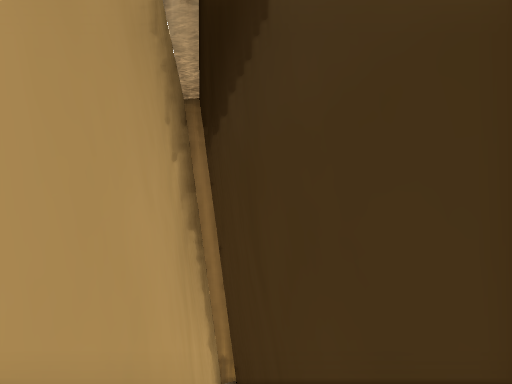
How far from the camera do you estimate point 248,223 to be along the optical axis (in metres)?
0.554

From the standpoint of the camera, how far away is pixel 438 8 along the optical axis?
0.090m

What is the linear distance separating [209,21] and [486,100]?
0.775m

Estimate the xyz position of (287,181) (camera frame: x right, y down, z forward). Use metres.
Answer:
(0.020, -0.007, 0.270)

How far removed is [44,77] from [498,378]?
0.124 metres

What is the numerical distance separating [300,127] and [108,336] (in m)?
0.137

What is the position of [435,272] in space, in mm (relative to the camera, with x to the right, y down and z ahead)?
(45, 20, 105)

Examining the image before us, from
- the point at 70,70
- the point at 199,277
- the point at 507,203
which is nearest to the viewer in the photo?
the point at 507,203

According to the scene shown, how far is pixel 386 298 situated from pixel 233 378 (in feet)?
8.598

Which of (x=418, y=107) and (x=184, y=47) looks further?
(x=184, y=47)

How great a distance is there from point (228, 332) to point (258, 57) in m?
2.384

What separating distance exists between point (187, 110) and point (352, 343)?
233.9 centimetres

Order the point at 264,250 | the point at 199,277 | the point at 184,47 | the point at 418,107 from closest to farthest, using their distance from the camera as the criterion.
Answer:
the point at 418,107 < the point at 264,250 < the point at 199,277 < the point at 184,47

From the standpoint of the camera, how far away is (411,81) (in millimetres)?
105

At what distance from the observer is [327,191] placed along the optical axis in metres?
0.187

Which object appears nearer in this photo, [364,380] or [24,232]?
[24,232]

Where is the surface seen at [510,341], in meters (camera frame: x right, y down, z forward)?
(0.050, 0.029, 0.081)

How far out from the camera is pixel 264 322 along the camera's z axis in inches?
20.43

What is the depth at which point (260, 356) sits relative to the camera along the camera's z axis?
0.639 m

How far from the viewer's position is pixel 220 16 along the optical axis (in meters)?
0.563

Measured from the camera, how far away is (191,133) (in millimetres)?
2423

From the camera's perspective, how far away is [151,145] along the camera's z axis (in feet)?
1.091

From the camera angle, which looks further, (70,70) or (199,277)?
(199,277)
